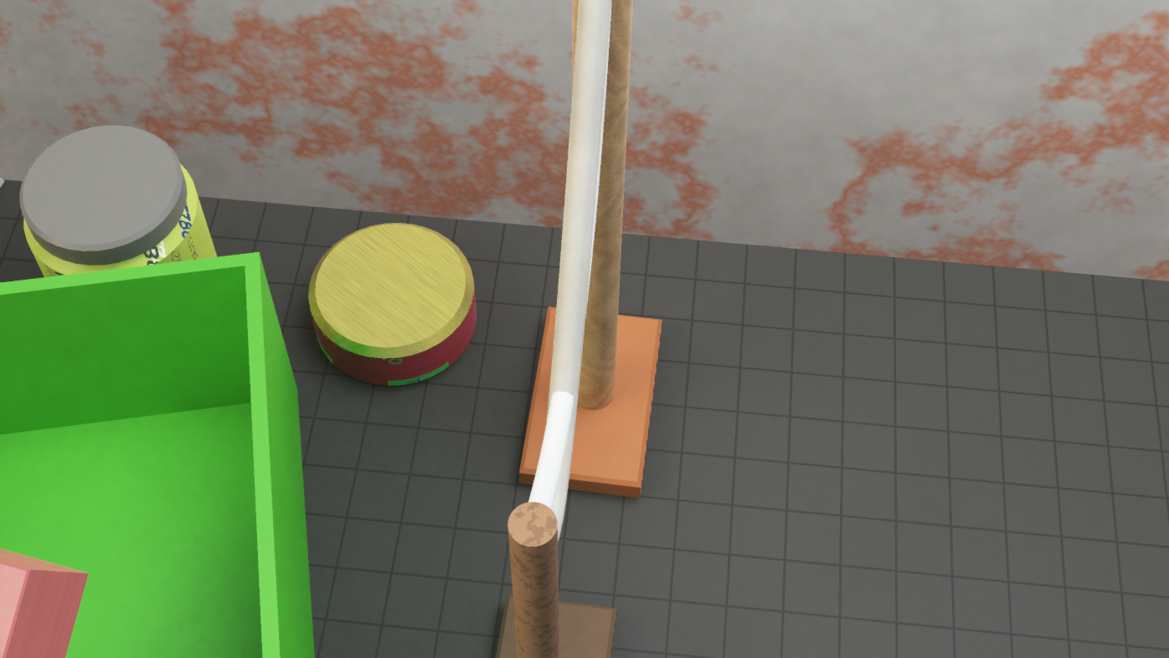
(1) Find the distance between the can at [393, 304] and the camera. (in cm)
Solution: 79.9 cm.
(2) i need the depth for the spot at [813, 456]
(in cm)
Solution: 79.3 cm.
(3) From the viewpoint of this shot, is the spot at [607, 184] under 30 cm away? True or false?
Solution: False.
